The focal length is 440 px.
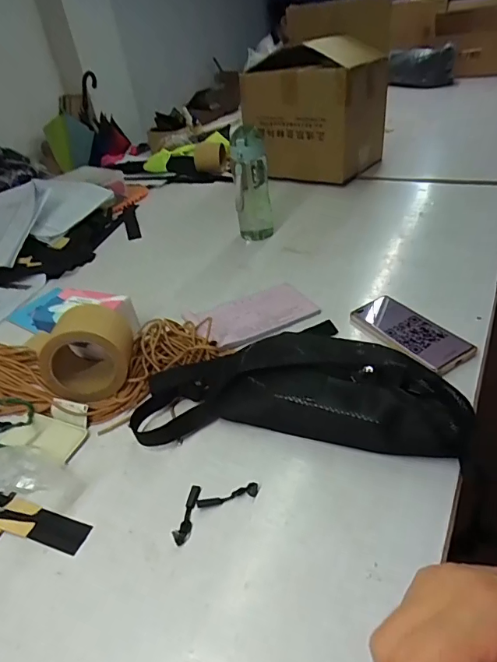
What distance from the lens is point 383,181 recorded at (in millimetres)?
1106

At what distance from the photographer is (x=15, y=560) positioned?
41.6 cm

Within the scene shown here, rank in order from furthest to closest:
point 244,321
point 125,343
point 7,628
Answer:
point 244,321
point 125,343
point 7,628

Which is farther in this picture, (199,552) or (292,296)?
(292,296)

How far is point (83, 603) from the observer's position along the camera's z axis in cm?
38.1

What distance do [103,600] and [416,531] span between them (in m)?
0.285

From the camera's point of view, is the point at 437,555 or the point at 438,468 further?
the point at 438,468

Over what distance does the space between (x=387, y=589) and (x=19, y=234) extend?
0.874 meters

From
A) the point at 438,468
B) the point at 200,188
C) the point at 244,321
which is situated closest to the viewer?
the point at 438,468

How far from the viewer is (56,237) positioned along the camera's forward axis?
92.1cm

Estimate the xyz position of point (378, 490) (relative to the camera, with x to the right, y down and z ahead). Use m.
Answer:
(0.130, 0.159, 0.436)

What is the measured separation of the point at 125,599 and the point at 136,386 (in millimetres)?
247

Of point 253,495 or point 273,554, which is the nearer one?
point 273,554

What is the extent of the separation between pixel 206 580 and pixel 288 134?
39.37 inches

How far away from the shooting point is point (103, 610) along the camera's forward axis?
1.231 ft

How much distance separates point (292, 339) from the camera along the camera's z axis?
1.871 feet

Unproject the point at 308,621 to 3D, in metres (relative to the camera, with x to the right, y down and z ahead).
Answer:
(0.048, 0.232, 0.349)

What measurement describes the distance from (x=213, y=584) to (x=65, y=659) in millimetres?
127

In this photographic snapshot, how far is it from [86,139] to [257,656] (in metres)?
2.308

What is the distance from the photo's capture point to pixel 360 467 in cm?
46.0

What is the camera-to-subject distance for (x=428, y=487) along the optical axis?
432 millimetres

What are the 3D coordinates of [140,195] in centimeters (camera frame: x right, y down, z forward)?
(-29.1, -36.6, 117.5)

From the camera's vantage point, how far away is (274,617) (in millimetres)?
355
